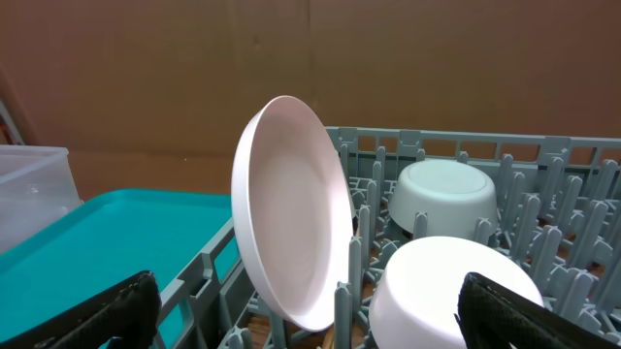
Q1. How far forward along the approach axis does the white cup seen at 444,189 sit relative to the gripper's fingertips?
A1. 0.212 m

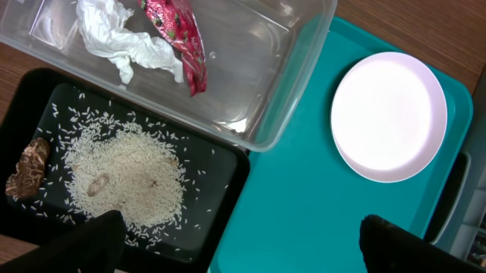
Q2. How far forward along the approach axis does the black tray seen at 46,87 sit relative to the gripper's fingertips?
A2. 0.217 m

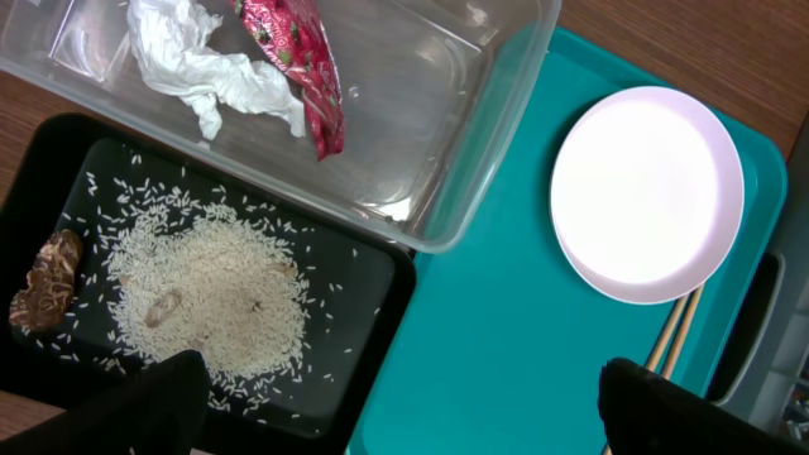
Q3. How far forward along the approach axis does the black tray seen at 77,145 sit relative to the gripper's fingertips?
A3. 0.216 m

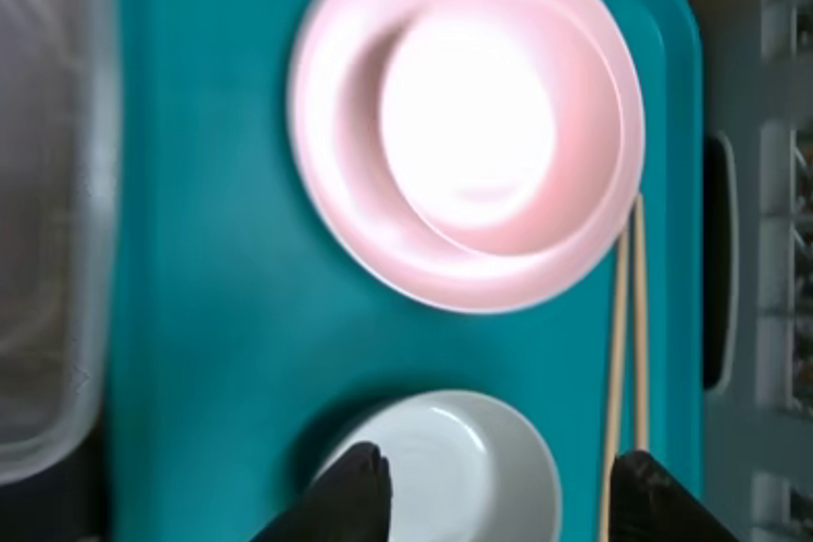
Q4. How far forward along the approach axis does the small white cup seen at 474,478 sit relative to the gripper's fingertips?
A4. 0.181 m

